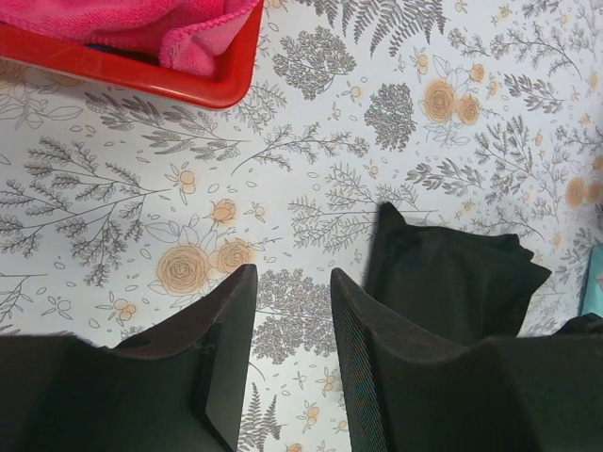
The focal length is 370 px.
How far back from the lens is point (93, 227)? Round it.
0.26 metres.
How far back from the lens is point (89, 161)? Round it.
0.25 metres.
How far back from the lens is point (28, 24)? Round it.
0.17 metres.
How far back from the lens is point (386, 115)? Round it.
0.34 metres.
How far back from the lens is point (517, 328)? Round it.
0.45 metres.
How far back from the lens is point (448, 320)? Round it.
0.41 metres.
